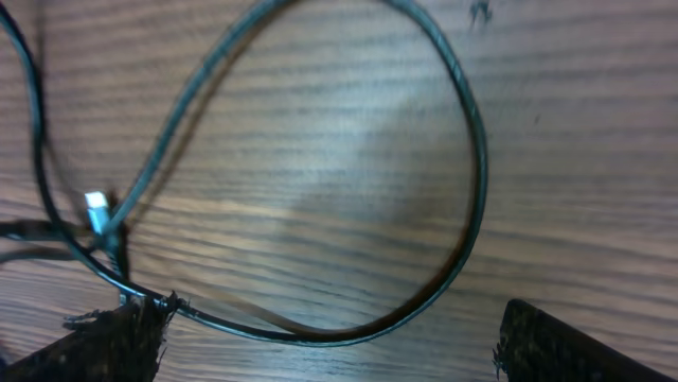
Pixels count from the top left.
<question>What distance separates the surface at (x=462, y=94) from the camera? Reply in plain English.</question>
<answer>The surface at (x=462, y=94) lies at roughly 0.141 metres from the camera.</answer>
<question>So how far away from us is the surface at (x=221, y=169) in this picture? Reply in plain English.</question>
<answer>The surface at (x=221, y=169) sits 0.165 metres from the camera.</answer>
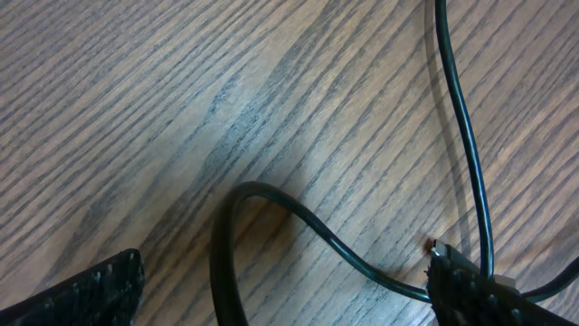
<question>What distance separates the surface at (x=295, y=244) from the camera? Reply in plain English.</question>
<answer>The surface at (x=295, y=244) lies at roughly 0.132 metres from the camera.</answer>
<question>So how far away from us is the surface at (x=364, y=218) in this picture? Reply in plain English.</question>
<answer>The surface at (x=364, y=218) sits 0.137 metres from the camera.</answer>
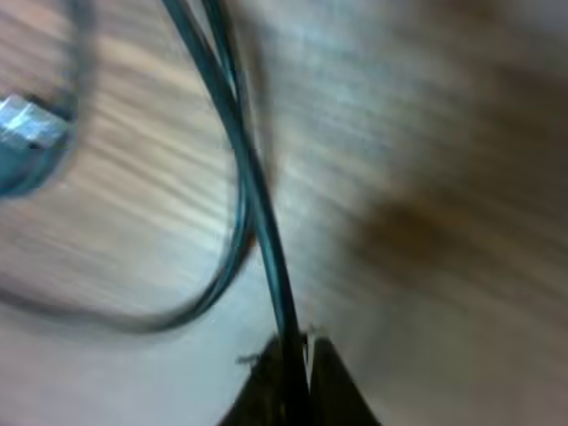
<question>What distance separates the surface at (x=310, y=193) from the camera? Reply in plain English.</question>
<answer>The surface at (x=310, y=193) lies at roughly 0.102 metres from the camera.</answer>
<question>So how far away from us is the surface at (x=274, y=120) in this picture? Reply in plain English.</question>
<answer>The surface at (x=274, y=120) sits 0.098 metres from the camera.</answer>
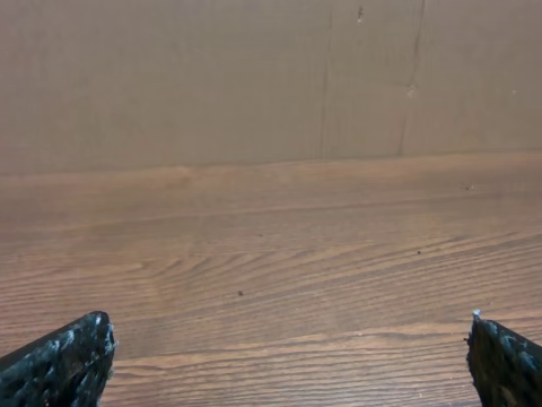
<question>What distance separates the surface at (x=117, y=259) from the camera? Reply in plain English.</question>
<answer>The surface at (x=117, y=259) lies at roughly 0.403 metres from the camera.</answer>
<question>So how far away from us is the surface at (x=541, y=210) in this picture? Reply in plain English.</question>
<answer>The surface at (x=541, y=210) sits 0.470 metres from the camera.</answer>
